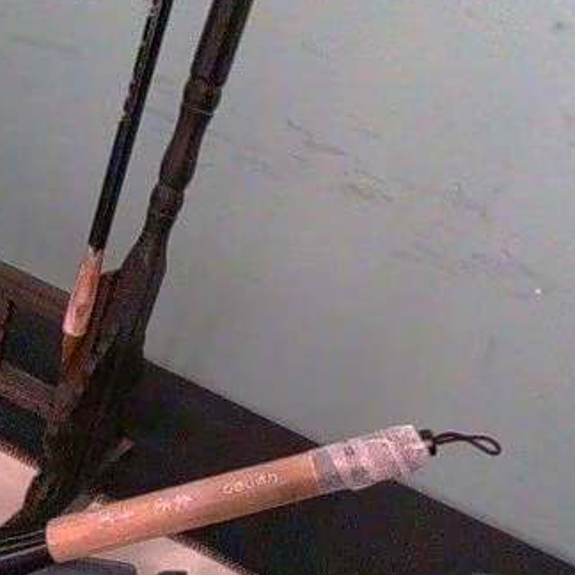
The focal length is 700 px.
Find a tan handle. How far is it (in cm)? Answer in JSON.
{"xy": [378, 456], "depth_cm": 20.3}
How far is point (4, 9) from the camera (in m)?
0.444
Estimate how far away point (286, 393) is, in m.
0.486
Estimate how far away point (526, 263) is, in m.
0.412
